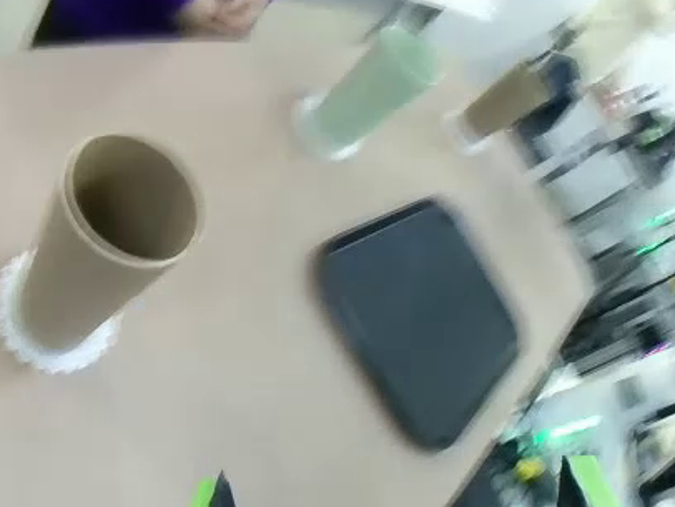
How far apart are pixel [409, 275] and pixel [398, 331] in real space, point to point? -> about 0.090 m
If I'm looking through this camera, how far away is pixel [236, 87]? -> about 0.691 m
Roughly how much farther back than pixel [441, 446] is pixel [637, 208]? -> about 2.091 m
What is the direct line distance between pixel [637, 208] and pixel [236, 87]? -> about 2.564 m
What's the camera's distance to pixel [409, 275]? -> about 0.740 m
